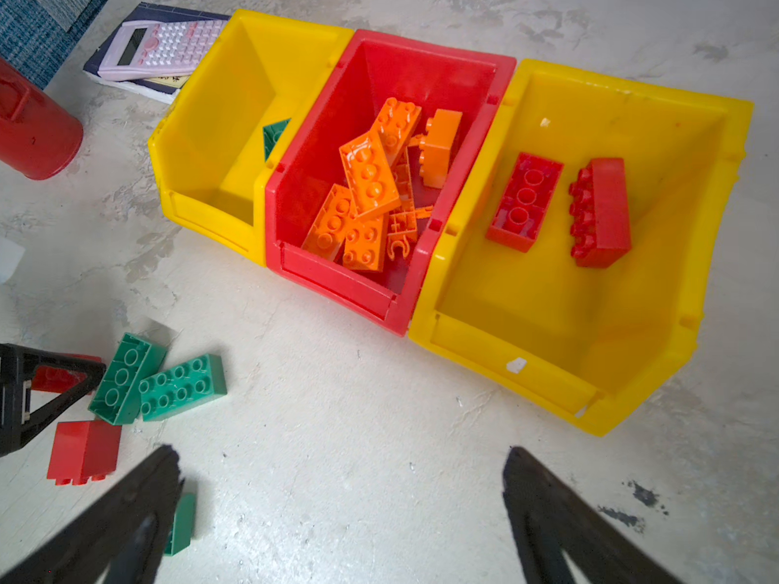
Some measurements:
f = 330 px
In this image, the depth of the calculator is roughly 39.2 centimeters.
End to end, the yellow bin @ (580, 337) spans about 18.2 centimeters.
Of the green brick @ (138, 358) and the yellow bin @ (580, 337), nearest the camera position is the yellow bin.
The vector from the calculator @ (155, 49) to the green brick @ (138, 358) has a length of 34.2 centimeters.
